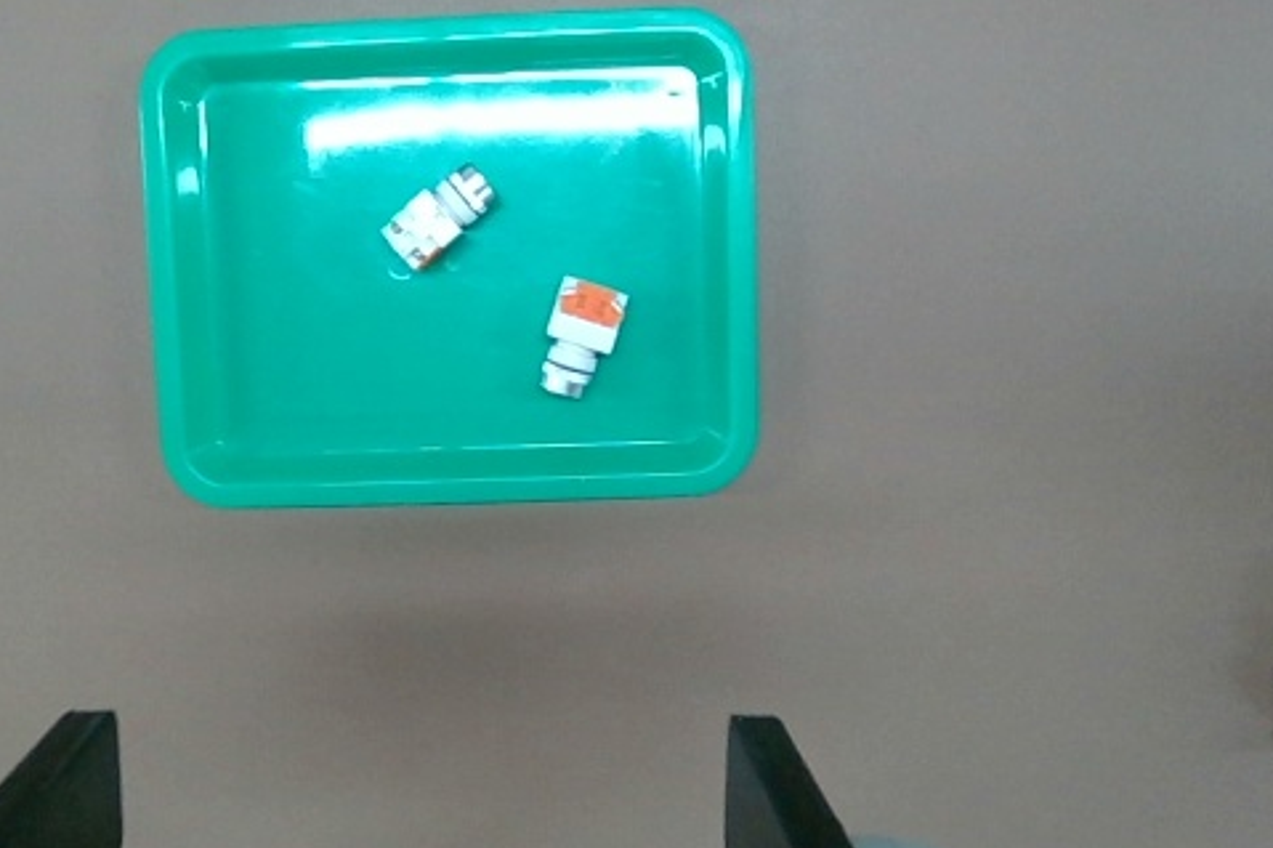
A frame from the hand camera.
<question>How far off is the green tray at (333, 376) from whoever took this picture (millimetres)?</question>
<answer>Around 597 mm.</answer>
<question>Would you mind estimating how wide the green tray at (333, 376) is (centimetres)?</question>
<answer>Around 32.9 cm.</answer>
